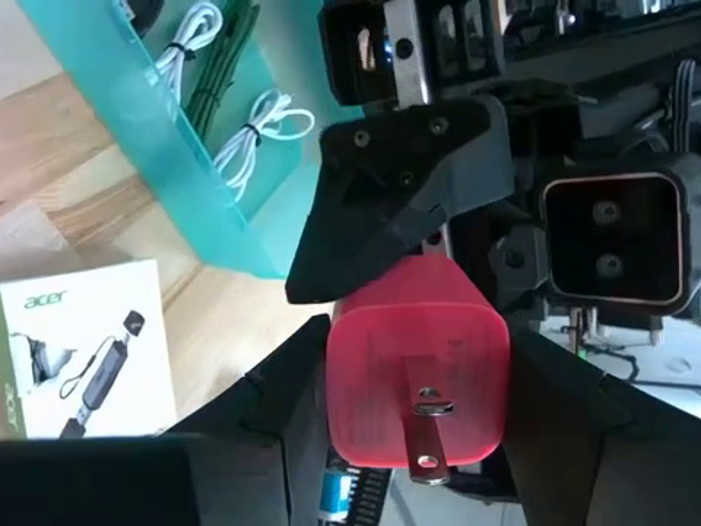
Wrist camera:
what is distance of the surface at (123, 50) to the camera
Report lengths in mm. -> Roughly 229 millimeters from the viewpoint.
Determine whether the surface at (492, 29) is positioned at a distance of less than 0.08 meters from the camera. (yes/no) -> no
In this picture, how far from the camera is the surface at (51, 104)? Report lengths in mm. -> Somewhere near 255 millimeters.
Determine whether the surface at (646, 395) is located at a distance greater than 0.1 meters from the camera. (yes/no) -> no
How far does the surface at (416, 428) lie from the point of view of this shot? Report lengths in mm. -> 84 millimeters, roughly.
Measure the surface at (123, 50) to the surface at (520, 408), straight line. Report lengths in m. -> Looks like 0.236 meters.
